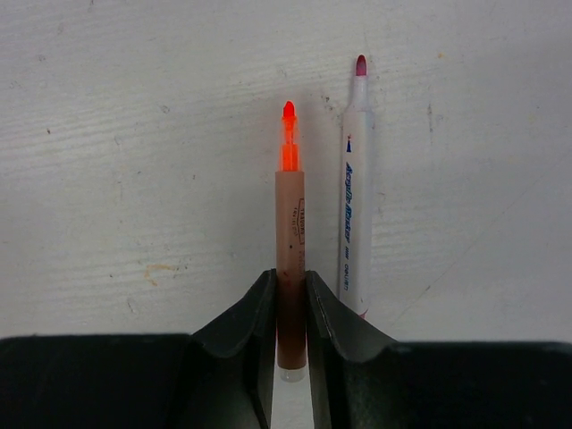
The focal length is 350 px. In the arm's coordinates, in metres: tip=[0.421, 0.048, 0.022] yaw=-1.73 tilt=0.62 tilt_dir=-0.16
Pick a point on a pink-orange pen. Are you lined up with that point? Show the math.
Pink-orange pen: pixel (290, 215)
Where the gripper would land if it went straight down: (289, 262)
Error right in the picture ≈ 0.001 m
Error up in the picture ≈ 0.024 m
Picture right, in the arm's axes = (cos(yaw), sin(yaw)) = (cos(-1.73), sin(-1.73)) = (-0.159, -0.987)
Picture up, in the arm's axes = (-sin(yaw), cos(yaw)) = (0.987, -0.159)
Move = error right × picture right + error up × picture up = 0.001 × (-0.159, -0.987) + 0.024 × (0.987, -0.159) = (0.024, -0.005) m
Goal = tip + move = (0.421, 0.048) + (0.024, -0.005) = (0.445, 0.043) m
Length of the move = √(0.024² + (-0.005)²) = 0.025 m
Lined up (within 0.02 m)? 0.025 ≥ 0.02, so no
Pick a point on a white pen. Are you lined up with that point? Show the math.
White pen: pixel (357, 188)
Where the gripper would land if it went straight down: (289, 262)
Error right in the picture ≈ 0.027 m
Error up in the picture ≈ 0.032 m
Picture right, in the arm's axes = (cos(yaw), sin(yaw)) = (cos(-1.73), sin(-1.73)) = (-0.159, -0.987)
Picture up, in the arm's axes = (-sin(yaw), cos(yaw)) = (0.987, -0.159)
Move = error right × picture right + error up × picture up = 0.027 × (-0.159, -0.987) + 0.032 × (0.987, -0.159) = (0.027, -0.032) m
Goal = tip + move = (0.421, 0.048) + (0.027, -0.032) = (0.448, 0.016) m
Length of the move = √(0.027² + (-0.032)²) = 0.042 m
Lined up (within 0.02 m)? 0.042 ≥ 0.02, so no
